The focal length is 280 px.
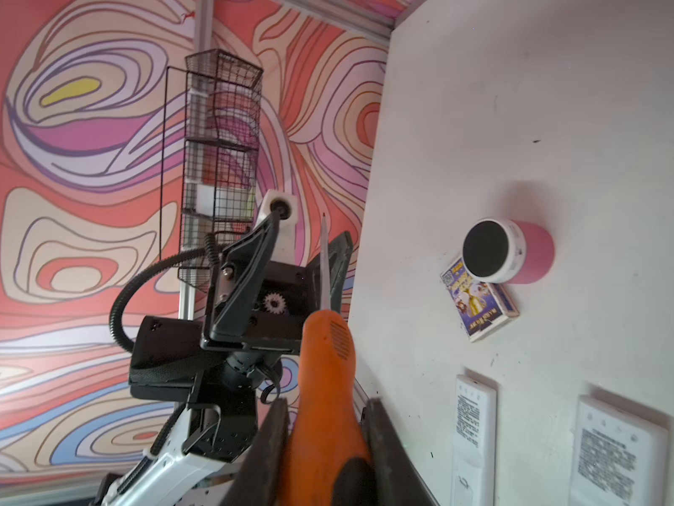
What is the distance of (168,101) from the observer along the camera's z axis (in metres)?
0.531

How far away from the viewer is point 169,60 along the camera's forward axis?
1.717 feet

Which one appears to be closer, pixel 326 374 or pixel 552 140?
pixel 326 374

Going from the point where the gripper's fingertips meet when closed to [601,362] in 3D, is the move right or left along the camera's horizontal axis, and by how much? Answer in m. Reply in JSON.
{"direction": "right", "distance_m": 0.225}

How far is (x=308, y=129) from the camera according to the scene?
0.643m

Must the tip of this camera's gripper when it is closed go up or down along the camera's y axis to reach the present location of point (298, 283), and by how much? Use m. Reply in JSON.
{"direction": "up", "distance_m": 0.026}

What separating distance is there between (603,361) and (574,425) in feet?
0.202

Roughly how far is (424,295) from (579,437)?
0.231 meters

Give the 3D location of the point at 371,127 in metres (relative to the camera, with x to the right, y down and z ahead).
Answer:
(0.082, -0.285, 0.693)

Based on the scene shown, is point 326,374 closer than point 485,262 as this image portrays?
Yes

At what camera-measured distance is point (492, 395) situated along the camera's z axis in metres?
0.322

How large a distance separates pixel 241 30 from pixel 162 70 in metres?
0.171

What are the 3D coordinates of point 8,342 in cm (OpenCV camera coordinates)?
(-63.5, 16.1, 52.0)

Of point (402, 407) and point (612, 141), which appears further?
point (402, 407)

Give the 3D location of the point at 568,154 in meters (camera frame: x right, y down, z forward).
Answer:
(0.220, -0.088, 0.278)

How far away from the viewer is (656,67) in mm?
228

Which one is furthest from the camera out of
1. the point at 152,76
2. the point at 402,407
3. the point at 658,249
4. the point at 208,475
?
the point at 152,76

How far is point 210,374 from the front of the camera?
0.847 ft

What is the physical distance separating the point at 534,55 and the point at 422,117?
0.613ft

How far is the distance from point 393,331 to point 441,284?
0.145 metres

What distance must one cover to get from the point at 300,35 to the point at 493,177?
1.656 feet

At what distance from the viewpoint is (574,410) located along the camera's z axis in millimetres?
261

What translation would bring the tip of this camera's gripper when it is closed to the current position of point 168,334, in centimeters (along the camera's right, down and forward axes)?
(-14.4, 1.7, 14.9)

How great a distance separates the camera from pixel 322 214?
694 millimetres

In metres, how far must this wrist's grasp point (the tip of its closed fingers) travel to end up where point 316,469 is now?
0.031

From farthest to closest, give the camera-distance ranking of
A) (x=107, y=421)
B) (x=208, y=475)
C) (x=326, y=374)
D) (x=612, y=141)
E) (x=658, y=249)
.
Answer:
(x=107, y=421), (x=208, y=475), (x=612, y=141), (x=658, y=249), (x=326, y=374)

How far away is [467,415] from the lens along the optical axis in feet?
1.110
